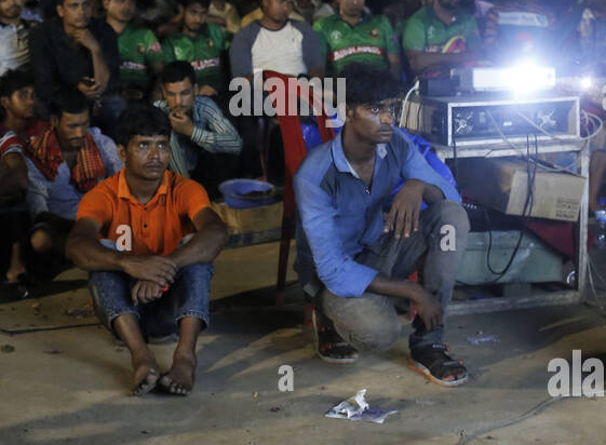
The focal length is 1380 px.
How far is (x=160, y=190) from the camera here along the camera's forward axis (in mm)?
6287

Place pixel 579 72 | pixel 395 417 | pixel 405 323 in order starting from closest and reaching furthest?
pixel 395 417, pixel 405 323, pixel 579 72

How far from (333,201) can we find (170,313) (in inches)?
35.5

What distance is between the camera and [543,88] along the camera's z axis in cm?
702

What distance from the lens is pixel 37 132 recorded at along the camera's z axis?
776 centimetres

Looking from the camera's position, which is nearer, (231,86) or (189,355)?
(189,355)

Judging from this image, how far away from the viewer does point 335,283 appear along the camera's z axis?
6.02 meters

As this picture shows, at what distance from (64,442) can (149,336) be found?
1.27m

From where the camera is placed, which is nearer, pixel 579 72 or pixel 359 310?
pixel 359 310

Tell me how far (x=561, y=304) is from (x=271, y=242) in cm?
199

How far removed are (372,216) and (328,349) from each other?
2.08 ft

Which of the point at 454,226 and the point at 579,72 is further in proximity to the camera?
the point at 579,72

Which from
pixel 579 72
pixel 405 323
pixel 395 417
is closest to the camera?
pixel 395 417

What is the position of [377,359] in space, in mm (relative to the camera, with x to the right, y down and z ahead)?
(336, 616, 6257)

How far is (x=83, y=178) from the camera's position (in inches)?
302

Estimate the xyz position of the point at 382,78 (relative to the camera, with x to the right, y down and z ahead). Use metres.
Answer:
(0.35, -0.64, 6.05)

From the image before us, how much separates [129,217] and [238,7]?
420cm

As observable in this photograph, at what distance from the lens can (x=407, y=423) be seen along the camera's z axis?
543cm

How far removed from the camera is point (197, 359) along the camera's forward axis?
621cm

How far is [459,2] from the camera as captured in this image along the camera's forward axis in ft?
31.9

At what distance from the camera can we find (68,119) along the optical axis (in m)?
7.58

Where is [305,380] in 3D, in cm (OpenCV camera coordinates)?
(1, 68, 599)

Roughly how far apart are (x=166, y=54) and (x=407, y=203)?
11.9ft
